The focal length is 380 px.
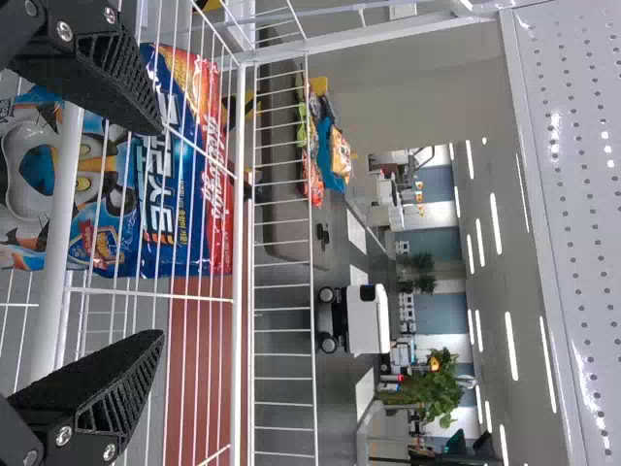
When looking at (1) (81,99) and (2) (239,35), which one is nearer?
(1) (81,99)

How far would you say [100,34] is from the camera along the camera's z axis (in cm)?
10.7

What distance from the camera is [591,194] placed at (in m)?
0.385

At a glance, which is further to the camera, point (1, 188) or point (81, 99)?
point (1, 188)

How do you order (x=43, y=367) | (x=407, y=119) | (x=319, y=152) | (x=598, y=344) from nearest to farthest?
(x=43, y=367)
(x=598, y=344)
(x=319, y=152)
(x=407, y=119)

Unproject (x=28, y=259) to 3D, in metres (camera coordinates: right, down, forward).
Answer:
(-0.312, 0.032, 0.413)

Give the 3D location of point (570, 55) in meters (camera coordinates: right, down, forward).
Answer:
(0.285, -0.196, 0.423)

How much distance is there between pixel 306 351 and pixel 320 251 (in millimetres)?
2270

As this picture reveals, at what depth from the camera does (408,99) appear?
181.7cm

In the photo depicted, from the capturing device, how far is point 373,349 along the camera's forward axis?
377.3cm

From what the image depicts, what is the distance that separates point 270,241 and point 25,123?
2.372 ft

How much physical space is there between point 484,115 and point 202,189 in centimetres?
176.5

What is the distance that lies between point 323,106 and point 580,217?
1398 millimetres

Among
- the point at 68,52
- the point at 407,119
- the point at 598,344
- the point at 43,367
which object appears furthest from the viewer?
the point at 407,119

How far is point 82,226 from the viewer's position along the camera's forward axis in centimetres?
40.3

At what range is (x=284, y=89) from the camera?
4.128 feet

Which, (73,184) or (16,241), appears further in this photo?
(16,241)

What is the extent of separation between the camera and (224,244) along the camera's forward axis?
487mm

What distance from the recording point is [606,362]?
359mm

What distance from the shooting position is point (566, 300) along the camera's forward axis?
14.66 inches

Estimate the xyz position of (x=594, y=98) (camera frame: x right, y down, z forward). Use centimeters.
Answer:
(29.9, -14.2, 40.6)

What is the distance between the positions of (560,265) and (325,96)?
1.450m

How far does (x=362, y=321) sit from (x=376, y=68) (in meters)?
2.714
